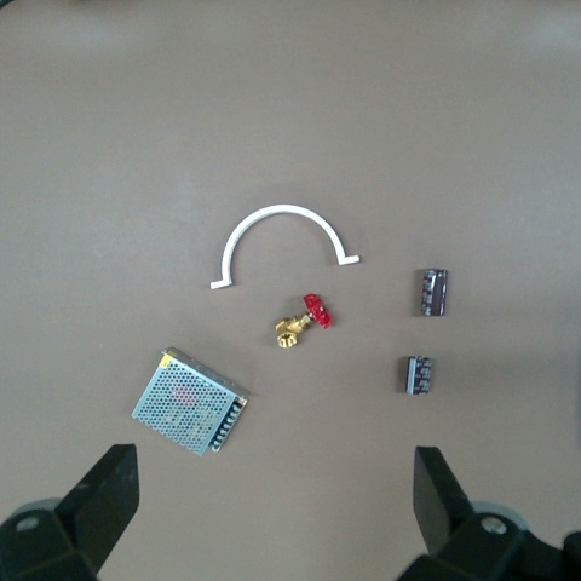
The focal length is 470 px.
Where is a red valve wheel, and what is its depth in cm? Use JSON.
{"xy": [316, 308], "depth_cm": 59.8}
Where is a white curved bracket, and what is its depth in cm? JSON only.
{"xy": [283, 208], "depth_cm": 62.0}
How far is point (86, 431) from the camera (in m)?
0.67
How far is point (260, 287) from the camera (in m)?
0.64
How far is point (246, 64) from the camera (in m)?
0.62
